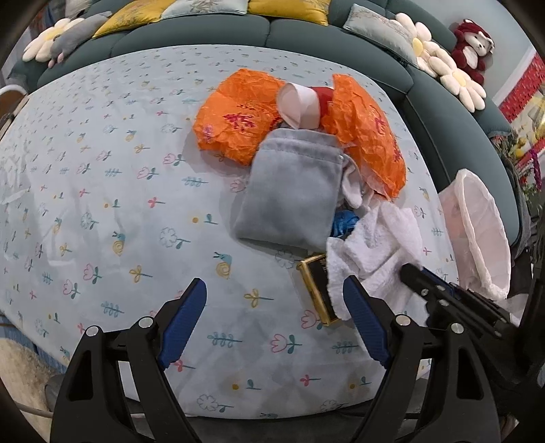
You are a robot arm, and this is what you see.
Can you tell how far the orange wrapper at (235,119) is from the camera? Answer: Estimated at 184 mm.
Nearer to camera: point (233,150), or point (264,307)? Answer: Point (264,307) is closer.
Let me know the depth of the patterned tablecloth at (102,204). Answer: I'd estimate 151 mm.
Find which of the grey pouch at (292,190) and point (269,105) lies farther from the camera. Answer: Looks like point (269,105).
